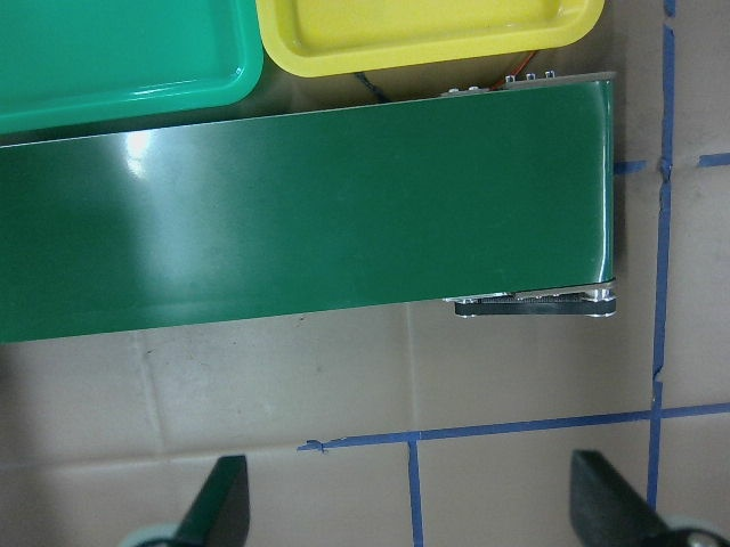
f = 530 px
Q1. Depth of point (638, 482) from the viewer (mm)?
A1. Approximately 531 millimeters

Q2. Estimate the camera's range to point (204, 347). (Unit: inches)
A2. Approximately 19.4 inches

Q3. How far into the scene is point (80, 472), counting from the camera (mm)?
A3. Approximately 524 millimeters

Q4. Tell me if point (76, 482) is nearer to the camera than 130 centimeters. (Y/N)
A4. Y

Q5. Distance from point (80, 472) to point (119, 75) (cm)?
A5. Approximately 38.0 centimeters

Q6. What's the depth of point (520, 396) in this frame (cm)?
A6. Approximately 50.8 centimeters

